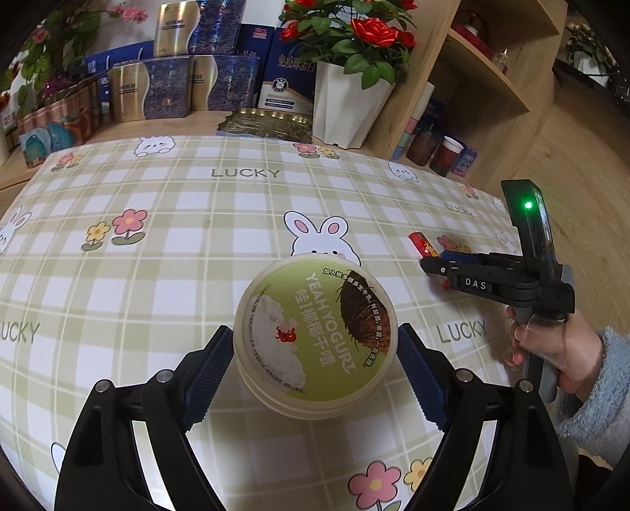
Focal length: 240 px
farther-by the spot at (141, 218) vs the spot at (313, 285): 3 in.
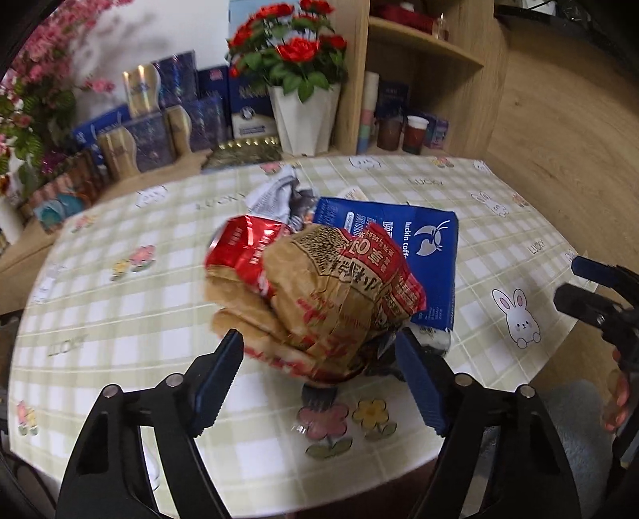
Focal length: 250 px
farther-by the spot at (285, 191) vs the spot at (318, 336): 5 in.
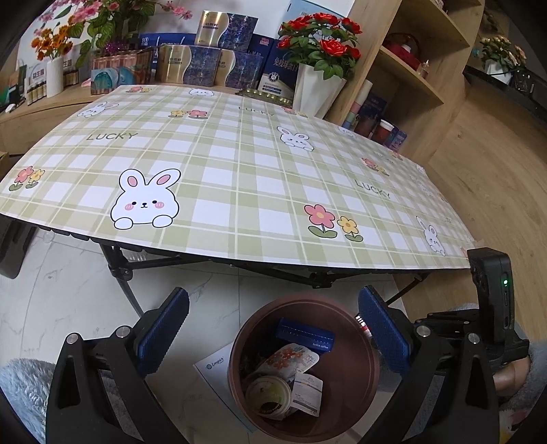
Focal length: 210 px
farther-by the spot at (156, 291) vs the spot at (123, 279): 11 in.
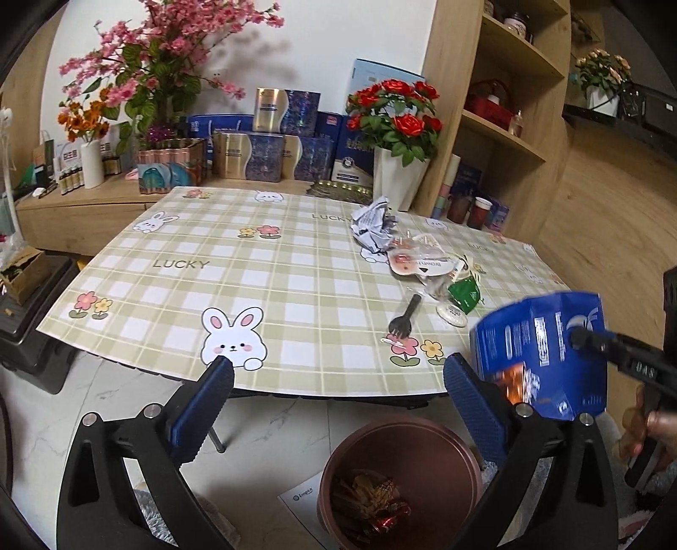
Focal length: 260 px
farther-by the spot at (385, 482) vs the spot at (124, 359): 10 in.
